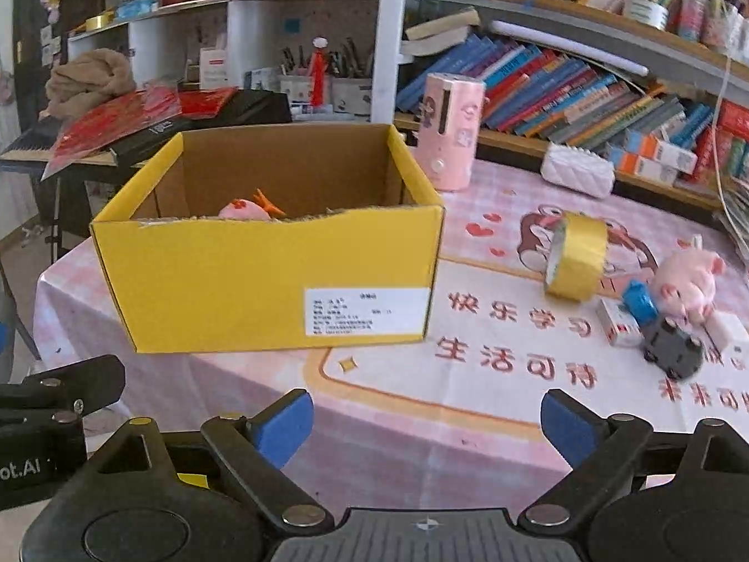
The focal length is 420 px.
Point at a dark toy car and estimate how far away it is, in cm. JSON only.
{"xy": [670, 352], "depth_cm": 31.6}
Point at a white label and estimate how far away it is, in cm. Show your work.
Position in the image: (366, 312)
Edge pixels: (304, 312), (426, 312)
Span in the image = 426 - 304 = 122 px
True span ~ 8.8 cm
Distance = focal length * true span / span in the image = 420 * 8.8 / 122 = 30.3 cm
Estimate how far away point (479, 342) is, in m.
0.333
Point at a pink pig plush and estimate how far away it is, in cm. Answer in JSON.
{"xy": [690, 283], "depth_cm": 34.9}
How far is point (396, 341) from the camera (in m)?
0.316
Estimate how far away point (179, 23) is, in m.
0.887
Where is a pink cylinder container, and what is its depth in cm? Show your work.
Position in the image: (448, 130)
Edge pixels: (419, 129), (477, 137)
Span in the image = sqrt((477 - 419)**2 + (137 - 129)**2) = 59 px
True span ~ 8.0 cm
Distance = focal length * true span / span in the image = 420 * 8.0 / 59 = 56.9 cm
